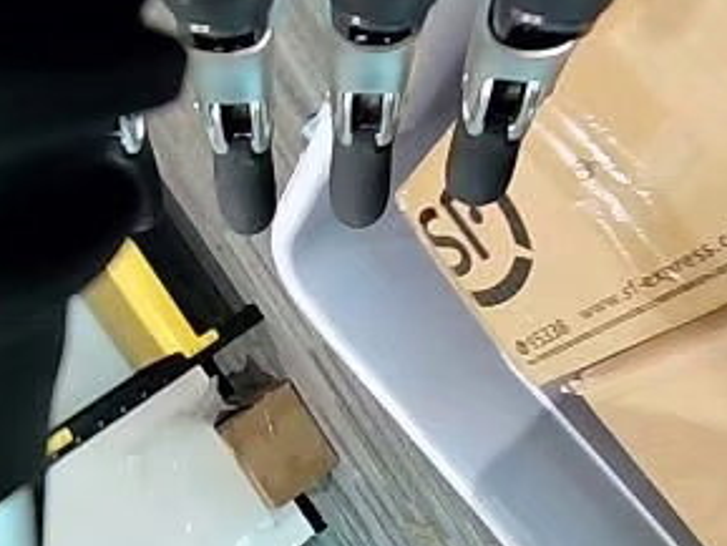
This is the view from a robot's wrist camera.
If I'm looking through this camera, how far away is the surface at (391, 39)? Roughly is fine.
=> approximately 14cm
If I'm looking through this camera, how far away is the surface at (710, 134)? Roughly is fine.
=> approximately 31cm
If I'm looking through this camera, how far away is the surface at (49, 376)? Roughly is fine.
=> approximately 6cm
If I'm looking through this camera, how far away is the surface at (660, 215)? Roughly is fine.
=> approximately 34cm
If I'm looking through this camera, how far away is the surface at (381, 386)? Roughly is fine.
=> approximately 50cm
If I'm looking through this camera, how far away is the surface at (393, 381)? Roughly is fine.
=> approximately 50cm
